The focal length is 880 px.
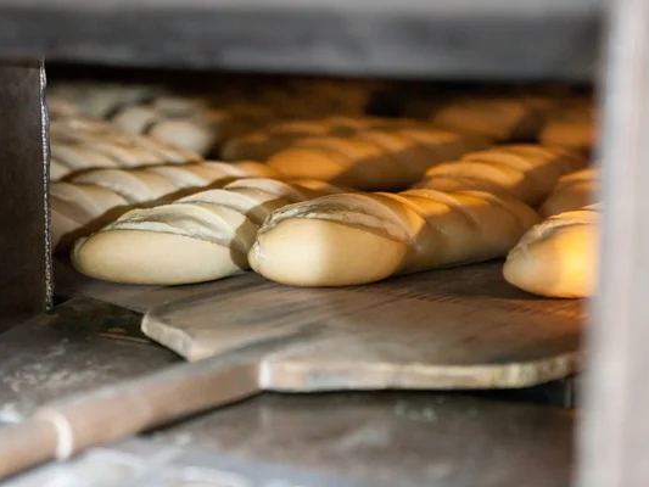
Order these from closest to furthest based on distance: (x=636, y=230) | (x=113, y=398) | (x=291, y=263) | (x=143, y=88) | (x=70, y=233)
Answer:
(x=636, y=230) < (x=113, y=398) < (x=291, y=263) < (x=70, y=233) < (x=143, y=88)

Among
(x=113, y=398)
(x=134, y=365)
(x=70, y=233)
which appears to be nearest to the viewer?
(x=113, y=398)

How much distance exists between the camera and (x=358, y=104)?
13.5 feet

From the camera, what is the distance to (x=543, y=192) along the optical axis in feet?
8.63

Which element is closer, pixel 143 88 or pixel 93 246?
pixel 93 246

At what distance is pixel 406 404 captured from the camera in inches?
51.5

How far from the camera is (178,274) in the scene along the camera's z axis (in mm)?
1846

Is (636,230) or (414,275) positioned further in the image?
(414,275)

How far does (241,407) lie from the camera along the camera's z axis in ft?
4.25

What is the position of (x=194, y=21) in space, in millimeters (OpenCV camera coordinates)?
(-120, -205, 815)

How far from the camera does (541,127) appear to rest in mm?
3592

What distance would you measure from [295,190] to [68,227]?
1.85 feet

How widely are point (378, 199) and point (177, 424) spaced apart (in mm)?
852

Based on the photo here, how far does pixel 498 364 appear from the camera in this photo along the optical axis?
52.4 inches

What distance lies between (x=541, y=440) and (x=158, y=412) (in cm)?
51

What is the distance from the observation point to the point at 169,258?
182cm

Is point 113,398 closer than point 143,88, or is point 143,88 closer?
point 113,398

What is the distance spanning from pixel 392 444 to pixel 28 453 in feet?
1.51

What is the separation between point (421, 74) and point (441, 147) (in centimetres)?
235

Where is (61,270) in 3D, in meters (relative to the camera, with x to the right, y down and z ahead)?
(-0.59, 0.06, 2.00)

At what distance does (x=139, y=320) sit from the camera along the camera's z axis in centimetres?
167

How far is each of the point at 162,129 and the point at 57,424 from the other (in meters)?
2.49

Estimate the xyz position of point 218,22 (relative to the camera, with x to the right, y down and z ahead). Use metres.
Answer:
(-0.10, -0.20, 0.81)
